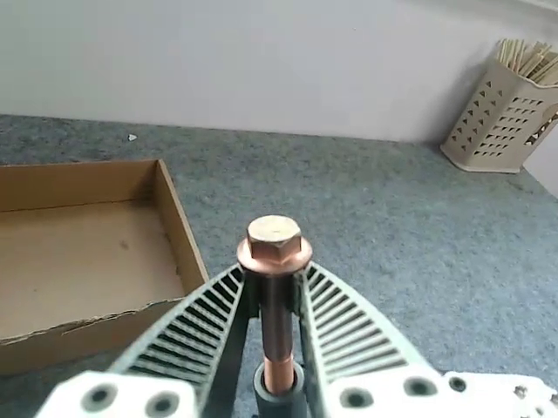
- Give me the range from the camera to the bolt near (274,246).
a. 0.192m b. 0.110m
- b.
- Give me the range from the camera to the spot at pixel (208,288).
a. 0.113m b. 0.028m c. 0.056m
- a.
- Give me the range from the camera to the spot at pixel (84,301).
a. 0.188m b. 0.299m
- b.
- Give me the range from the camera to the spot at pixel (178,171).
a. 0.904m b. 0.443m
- b.
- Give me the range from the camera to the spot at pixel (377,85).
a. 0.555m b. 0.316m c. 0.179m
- a.
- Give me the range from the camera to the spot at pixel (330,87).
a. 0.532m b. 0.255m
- a.
